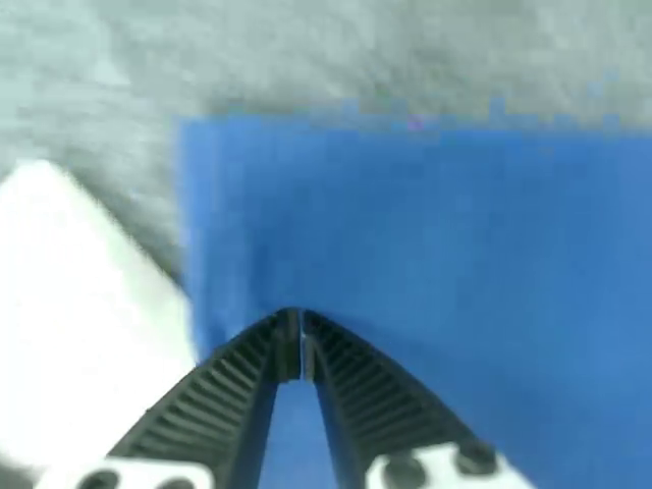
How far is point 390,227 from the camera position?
0.407 ft

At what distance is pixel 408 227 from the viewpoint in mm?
124

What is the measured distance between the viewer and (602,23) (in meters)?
0.116

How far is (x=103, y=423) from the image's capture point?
120 mm

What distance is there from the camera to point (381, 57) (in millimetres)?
117

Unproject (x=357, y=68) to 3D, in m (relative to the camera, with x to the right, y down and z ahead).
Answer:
(0.008, -0.045, 0.117)

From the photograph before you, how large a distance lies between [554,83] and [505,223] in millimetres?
38

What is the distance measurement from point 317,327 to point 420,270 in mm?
33

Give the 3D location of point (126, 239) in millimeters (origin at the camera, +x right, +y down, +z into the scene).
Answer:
(-53, -2, 123)

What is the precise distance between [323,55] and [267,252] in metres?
0.053

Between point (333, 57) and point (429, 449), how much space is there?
0.092 metres

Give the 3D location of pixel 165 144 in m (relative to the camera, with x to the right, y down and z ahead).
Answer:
(-0.041, -0.026, 0.120)

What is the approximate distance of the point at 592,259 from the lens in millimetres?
126

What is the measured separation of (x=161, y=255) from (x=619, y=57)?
5.16 inches

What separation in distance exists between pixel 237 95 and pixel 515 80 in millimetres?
71

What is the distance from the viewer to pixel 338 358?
105mm

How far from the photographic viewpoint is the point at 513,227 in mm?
124

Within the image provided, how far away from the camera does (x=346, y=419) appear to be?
8.6cm
